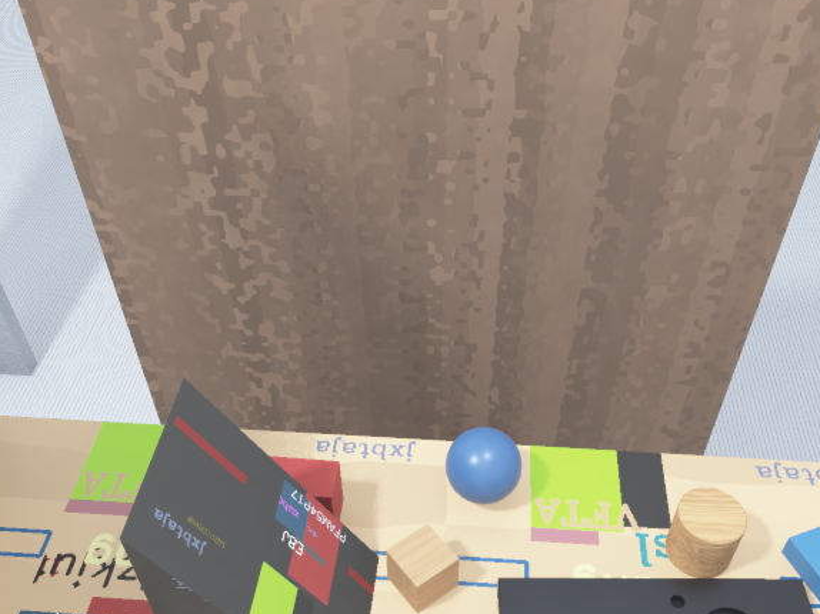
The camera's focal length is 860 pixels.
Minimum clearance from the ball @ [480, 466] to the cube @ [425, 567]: 4.1 centimeters
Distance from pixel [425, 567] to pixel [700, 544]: 18.5 centimeters
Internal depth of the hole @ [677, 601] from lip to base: 0.7 centimeters
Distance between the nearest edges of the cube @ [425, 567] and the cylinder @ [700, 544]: 15.2 centimeters
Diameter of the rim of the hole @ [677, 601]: 1.0 centimeters
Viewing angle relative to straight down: 49 degrees
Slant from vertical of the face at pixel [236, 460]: 31 degrees
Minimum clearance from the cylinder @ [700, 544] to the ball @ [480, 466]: 11.1 centimeters
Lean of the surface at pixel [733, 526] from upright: 90 degrees
